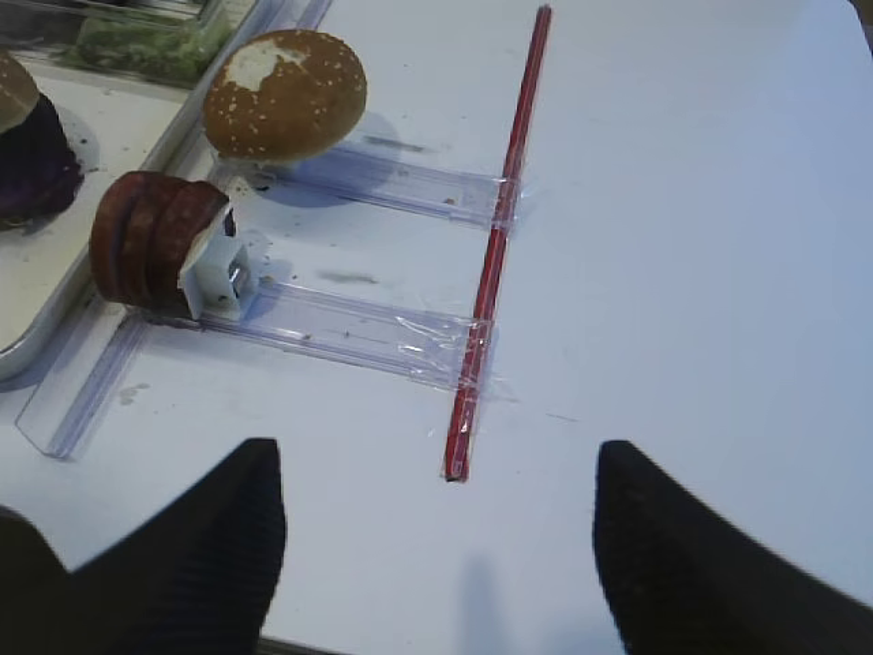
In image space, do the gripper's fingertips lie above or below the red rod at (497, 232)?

below

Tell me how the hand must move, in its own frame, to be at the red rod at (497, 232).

3.5 centimetres right / 2.8 centimetres down / 27.5 centimetres forward

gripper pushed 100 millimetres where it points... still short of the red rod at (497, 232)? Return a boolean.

true

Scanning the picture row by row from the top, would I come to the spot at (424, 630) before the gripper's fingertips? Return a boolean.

false

